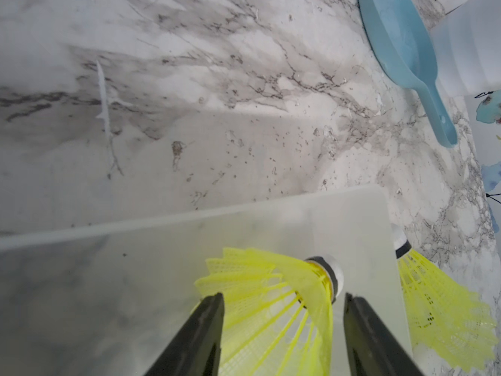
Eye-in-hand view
claw alignment to the neon yellow shuttlecock near [451, 323]	13 cm to the right; 11 cm down
the neon yellow shuttlecock near [451, 323] approach depth from the jaw tips	6 cm
